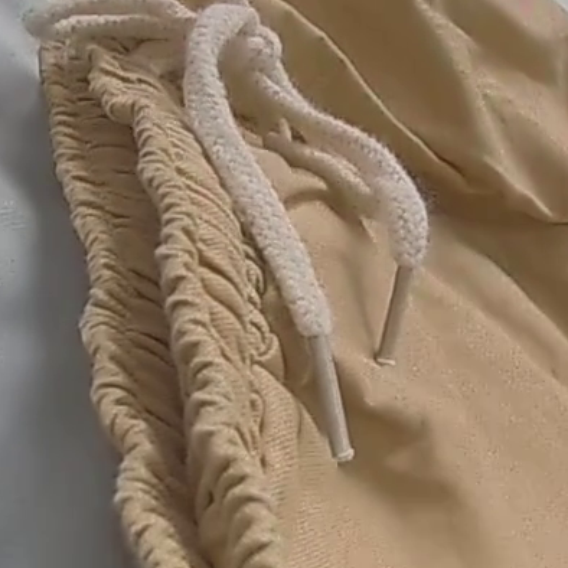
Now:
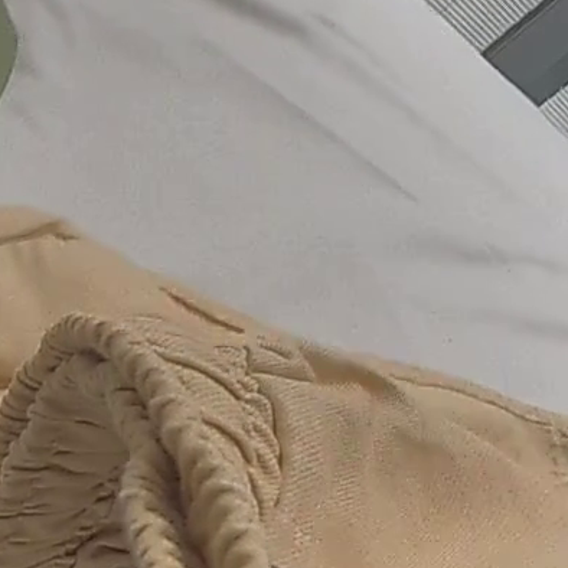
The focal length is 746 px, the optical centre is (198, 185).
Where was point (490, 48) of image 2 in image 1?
out of view
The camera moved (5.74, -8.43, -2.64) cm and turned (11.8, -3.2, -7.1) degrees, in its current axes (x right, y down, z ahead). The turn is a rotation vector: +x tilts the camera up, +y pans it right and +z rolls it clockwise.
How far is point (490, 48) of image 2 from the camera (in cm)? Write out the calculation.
Match in image 1: out of view, so can't triangulate
Estimated depth: about 145.7 cm
